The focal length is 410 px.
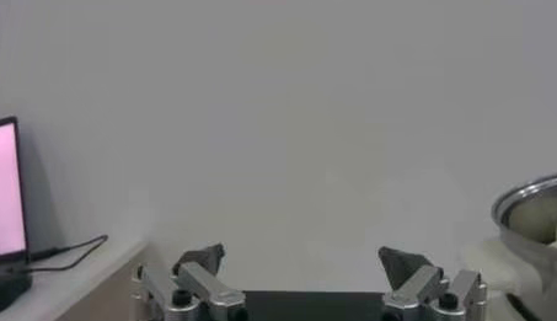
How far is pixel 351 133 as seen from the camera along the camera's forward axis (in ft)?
2.133

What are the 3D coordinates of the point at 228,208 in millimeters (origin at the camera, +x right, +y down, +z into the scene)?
(-85, 81, 693)

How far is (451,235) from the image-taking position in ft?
2.136

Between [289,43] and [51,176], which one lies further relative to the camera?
[51,176]

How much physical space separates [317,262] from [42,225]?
19.65 inches

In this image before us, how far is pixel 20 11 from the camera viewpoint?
0.689 meters

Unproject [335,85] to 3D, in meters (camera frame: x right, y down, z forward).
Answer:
(0.091, -0.120, 0.643)

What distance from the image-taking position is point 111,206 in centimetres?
71.8

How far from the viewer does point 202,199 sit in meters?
0.697

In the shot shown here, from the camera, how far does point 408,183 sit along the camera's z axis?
2.129 feet

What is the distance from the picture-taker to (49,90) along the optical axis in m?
0.703

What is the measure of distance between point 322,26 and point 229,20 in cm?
15.1

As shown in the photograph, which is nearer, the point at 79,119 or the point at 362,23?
the point at 362,23

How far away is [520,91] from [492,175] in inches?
5.33

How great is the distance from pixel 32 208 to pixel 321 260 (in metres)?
0.525

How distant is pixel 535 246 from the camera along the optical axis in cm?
29.9

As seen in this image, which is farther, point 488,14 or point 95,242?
point 95,242

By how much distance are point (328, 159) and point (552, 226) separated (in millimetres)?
323

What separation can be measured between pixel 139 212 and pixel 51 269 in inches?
6.34

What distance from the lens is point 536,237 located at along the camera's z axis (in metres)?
0.425

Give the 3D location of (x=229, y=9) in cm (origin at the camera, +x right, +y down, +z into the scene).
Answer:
(-7.9, -24.3, 64.7)
